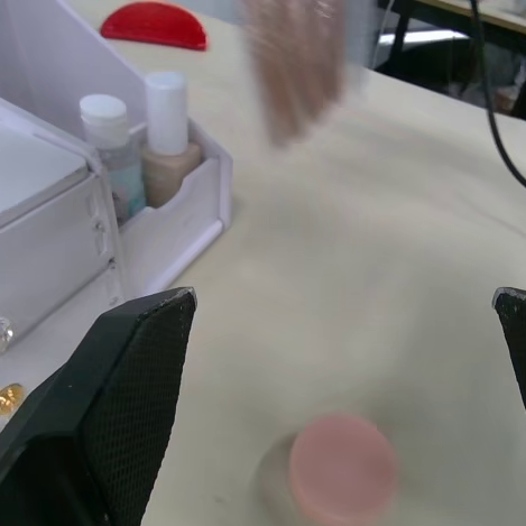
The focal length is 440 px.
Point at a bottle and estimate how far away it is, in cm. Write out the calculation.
Position in the image: (168, 154)
Edges: (164, 71), (175, 193)
Size in pixels = sqrt((175 - 164)^2 + (193 - 71)^2) = 122 px
True size: about 7.4 cm
Distance from the camera = focal length * true size / size in pixels = 440 * 7.4 / 122 = 26.7 cm
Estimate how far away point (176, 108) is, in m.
0.267
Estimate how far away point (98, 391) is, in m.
0.059
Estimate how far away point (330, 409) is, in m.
0.252
